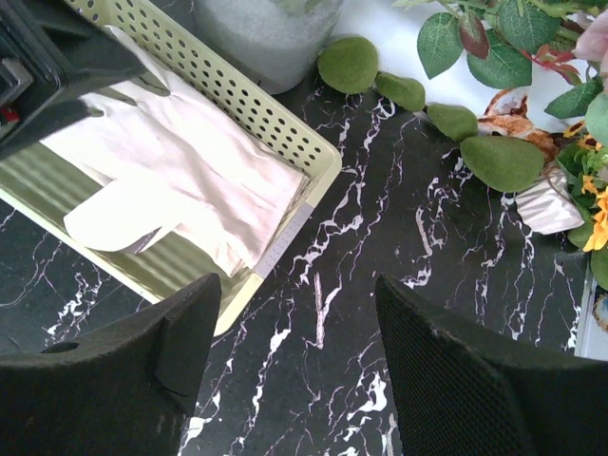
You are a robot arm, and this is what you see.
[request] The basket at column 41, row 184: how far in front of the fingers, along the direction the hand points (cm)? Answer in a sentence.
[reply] Measured along the approach axis, the fingertips are short of the basket at column 41, row 184 by 17.5 cm.
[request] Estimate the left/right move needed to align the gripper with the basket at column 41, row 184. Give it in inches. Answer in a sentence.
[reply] The off-center distance of the basket at column 41, row 184 from the gripper centerline is 9.6 in left.
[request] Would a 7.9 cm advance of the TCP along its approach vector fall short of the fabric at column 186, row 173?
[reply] yes
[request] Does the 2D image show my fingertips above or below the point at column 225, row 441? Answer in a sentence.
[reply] In the 2D image, the fingertips are above the point at column 225, row 441.
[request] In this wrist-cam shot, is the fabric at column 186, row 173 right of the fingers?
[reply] no
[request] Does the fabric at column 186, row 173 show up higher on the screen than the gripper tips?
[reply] Yes.
